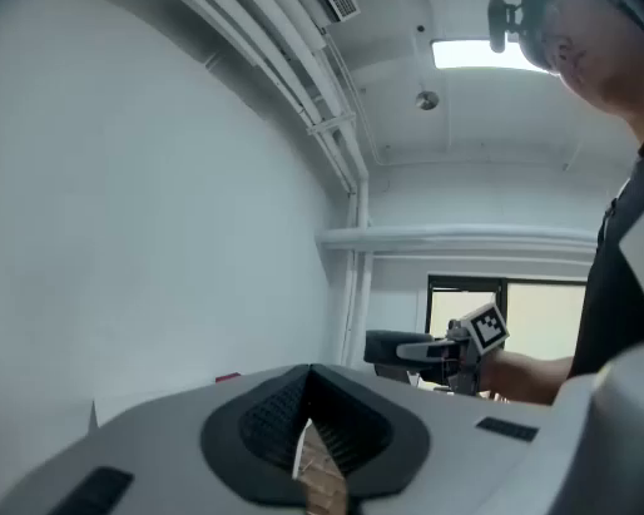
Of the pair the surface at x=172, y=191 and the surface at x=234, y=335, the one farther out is the surface at x=234, y=335.
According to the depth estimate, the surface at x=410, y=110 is 63.8 inches from the camera.
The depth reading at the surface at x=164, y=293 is 27.4 inches.
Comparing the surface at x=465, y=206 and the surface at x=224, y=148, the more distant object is the surface at x=465, y=206.
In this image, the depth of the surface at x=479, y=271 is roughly 67.2 inches.
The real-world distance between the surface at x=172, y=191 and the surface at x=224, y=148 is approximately 17.9 inches.
